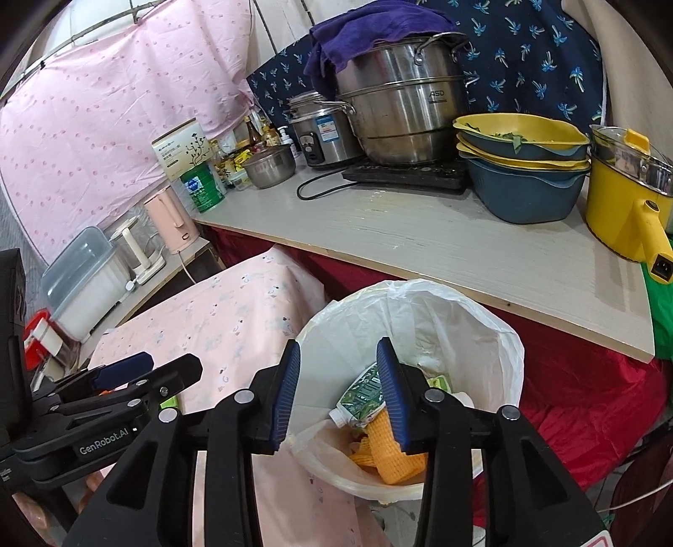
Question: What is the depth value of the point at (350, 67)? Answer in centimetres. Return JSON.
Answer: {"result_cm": 35.9}

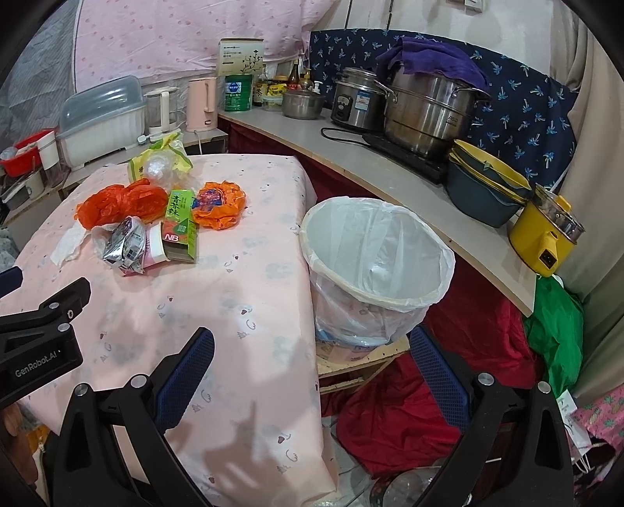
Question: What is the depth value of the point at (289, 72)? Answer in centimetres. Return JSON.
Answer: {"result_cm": 111.8}

